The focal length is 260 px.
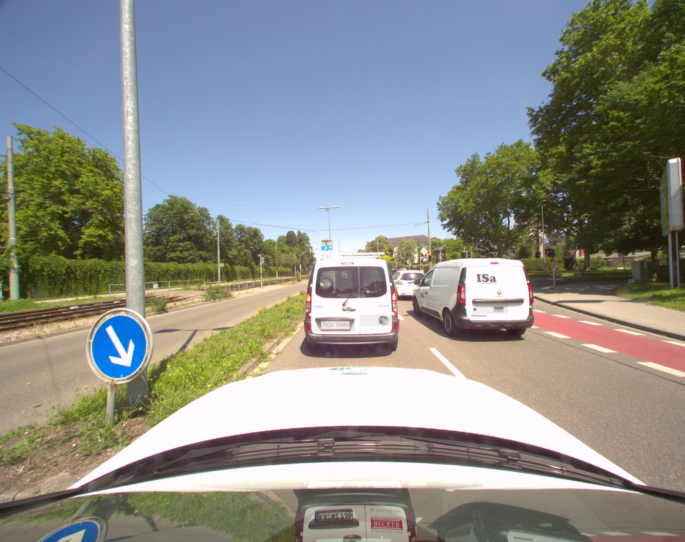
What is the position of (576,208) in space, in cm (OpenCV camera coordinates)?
(1766, -464, 1976)

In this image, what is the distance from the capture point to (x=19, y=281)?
16.4 m

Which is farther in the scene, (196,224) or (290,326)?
(196,224)

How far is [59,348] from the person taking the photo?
5773 mm

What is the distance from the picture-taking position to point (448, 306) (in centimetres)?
587

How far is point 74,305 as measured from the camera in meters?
15.3

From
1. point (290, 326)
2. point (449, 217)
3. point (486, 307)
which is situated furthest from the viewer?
point (449, 217)

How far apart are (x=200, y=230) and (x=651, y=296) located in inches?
1864

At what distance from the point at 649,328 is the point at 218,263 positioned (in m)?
46.0

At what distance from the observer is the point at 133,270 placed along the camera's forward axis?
2559 cm

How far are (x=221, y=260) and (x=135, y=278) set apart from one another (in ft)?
65.7

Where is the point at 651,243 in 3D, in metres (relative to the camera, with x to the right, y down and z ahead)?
(22.86, -1.93, 19.26)

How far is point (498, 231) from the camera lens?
35.0 meters

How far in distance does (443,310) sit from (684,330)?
514 cm

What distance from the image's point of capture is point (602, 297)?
36.7 feet

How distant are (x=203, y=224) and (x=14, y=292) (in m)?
29.6

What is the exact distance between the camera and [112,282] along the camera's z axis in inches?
922

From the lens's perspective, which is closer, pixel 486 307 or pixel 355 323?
pixel 355 323

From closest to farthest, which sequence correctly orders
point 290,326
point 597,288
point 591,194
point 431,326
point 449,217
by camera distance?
point 290,326, point 431,326, point 597,288, point 591,194, point 449,217

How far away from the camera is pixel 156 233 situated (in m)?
44.4

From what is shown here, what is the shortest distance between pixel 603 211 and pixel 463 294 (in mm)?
17760

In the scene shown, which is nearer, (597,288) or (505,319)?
(505,319)

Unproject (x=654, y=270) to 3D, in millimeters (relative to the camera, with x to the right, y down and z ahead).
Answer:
(20739, 75, 17288)
